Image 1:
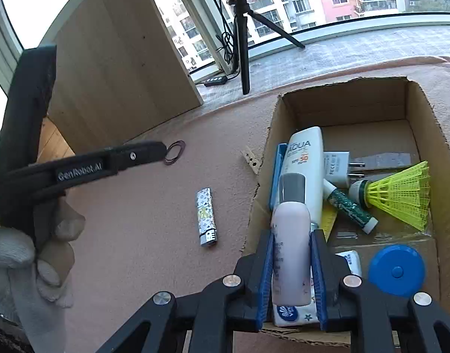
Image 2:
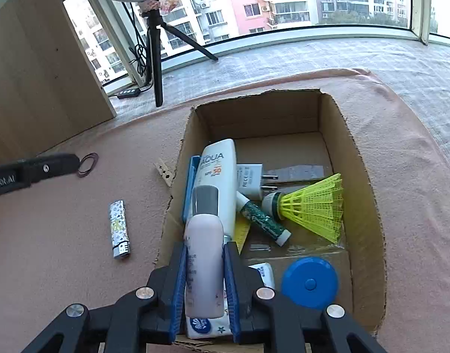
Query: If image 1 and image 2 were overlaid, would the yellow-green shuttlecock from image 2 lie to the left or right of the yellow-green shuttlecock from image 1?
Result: left
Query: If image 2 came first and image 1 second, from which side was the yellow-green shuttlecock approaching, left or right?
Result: left
